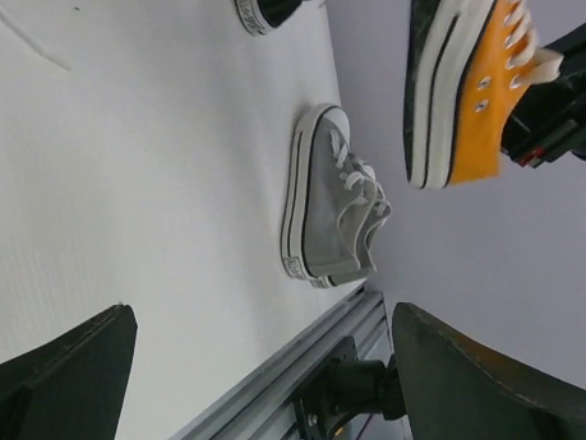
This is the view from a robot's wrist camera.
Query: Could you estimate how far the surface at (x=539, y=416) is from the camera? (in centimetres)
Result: 7.0 cm.
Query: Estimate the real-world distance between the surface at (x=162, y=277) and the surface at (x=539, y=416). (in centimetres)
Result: 30.9 cm.
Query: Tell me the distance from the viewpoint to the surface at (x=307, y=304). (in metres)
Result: 0.586 m.
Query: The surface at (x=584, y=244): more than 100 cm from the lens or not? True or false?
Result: False.
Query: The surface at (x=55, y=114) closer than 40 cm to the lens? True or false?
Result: True.
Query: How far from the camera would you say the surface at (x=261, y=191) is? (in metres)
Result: 0.515 m.
